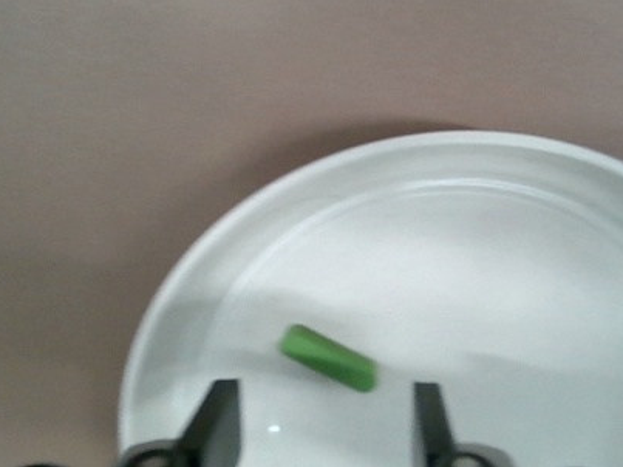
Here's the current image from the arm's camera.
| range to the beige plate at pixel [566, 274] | 177 millimetres |
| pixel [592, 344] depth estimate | 184 millimetres |
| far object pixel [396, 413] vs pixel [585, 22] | pixel [396, 413] |
